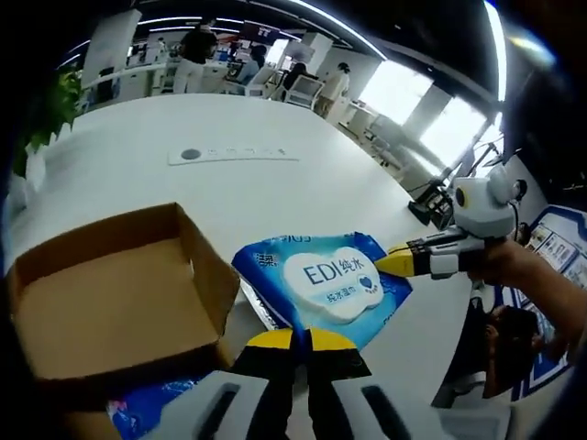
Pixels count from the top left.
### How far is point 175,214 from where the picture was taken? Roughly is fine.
roughly 176 millimetres

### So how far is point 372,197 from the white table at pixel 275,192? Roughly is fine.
roughly 274 millimetres

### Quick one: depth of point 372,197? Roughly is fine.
roughly 472 millimetres

